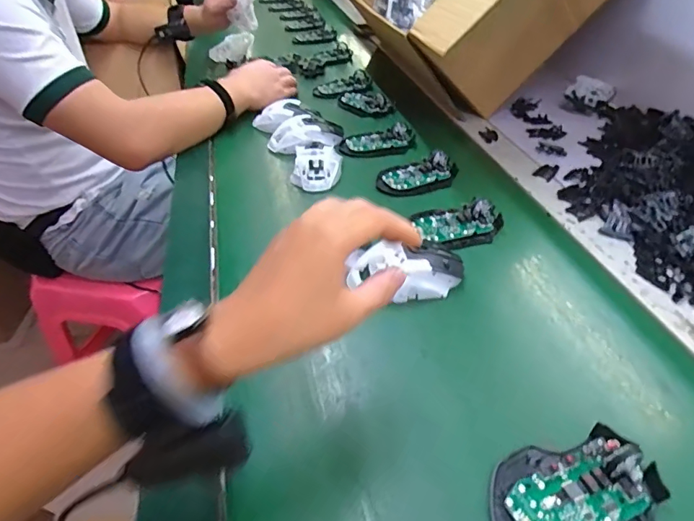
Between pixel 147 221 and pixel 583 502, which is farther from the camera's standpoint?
pixel 147 221

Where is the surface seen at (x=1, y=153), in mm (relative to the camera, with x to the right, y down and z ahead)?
(-499, -155, 673)

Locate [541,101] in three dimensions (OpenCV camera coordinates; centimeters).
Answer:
(34.4, -28.2, 82.5)

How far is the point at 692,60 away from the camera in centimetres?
71.1

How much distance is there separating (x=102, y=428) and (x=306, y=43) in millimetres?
1062

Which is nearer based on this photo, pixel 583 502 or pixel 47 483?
pixel 47 483

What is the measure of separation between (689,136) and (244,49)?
86.4 cm

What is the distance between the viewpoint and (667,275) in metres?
0.469

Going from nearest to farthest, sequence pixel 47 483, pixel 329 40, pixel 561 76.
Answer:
pixel 47 483 < pixel 561 76 < pixel 329 40

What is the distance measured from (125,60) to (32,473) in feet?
3.342

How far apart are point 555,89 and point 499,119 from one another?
0.158 metres

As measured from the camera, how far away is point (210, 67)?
996 millimetres

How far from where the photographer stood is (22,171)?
714 millimetres

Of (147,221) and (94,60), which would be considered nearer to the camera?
(147,221)

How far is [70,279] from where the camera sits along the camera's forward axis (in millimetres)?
896

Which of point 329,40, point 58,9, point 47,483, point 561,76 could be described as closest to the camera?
point 47,483

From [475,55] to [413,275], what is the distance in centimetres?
41.4

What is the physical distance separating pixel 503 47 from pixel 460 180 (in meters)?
0.235

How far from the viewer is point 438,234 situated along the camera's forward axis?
20.44 inches

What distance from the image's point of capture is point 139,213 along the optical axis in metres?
0.828

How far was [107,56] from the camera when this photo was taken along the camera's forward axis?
980mm

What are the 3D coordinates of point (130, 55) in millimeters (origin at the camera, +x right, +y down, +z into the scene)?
(-487, -461, 1046)

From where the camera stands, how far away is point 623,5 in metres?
0.751
